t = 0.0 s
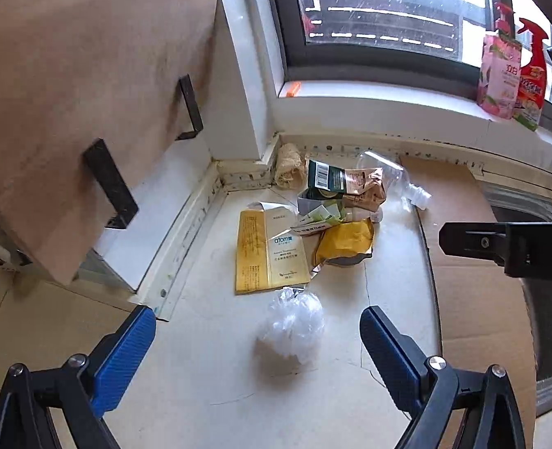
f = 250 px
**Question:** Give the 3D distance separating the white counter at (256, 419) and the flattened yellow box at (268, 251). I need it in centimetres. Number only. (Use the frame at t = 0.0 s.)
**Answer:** 20.0

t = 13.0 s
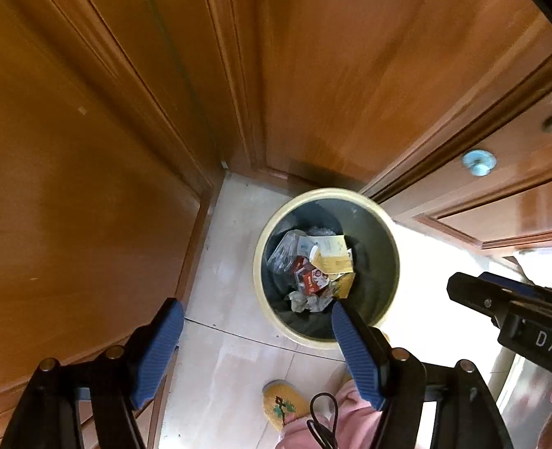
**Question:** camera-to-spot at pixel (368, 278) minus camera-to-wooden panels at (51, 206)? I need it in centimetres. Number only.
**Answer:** 34.8

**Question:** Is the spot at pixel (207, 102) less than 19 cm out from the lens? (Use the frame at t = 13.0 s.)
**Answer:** no

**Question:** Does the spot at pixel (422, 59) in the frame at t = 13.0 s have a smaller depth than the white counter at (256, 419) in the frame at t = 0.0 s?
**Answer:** yes

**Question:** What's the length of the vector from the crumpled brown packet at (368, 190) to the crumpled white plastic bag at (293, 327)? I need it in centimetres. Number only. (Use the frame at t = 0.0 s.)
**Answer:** 19.3

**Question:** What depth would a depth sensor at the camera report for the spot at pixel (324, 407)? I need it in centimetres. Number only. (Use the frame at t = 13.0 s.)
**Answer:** 51.0

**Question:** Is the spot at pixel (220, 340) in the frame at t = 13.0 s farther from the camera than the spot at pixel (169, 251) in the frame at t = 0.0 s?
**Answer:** yes

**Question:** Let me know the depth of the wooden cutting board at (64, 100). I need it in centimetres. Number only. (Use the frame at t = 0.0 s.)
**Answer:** 9.3

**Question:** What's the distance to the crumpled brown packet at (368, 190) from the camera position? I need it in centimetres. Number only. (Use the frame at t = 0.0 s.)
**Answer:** 30.6

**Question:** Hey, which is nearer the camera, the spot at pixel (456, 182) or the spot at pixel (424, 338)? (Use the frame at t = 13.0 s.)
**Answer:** spot at pixel (456, 182)

